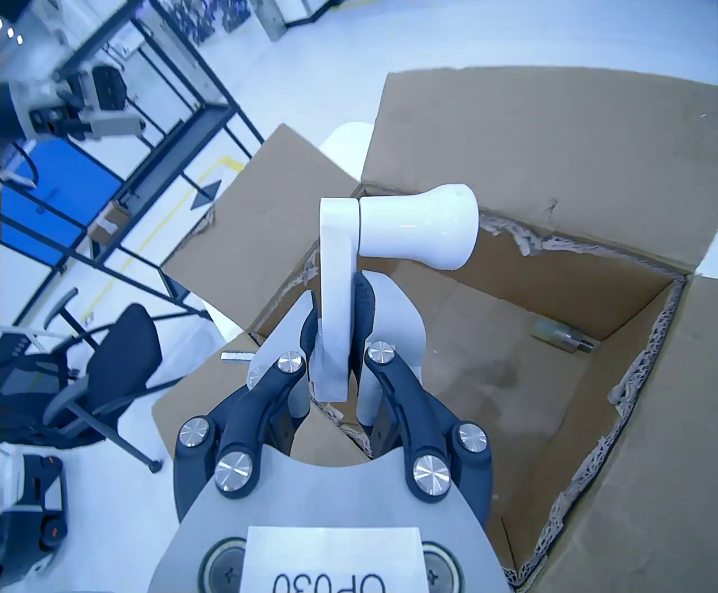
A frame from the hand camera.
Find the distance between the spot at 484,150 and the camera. 224 millimeters.
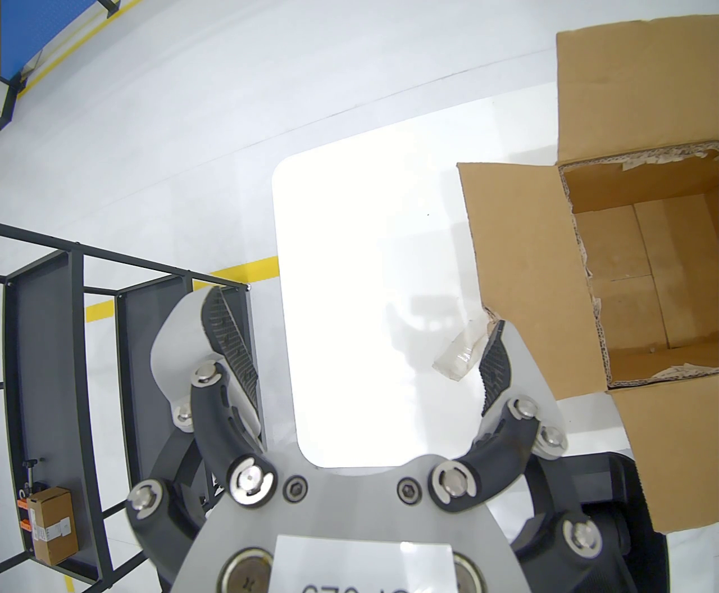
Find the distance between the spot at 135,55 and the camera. 1686 millimeters.
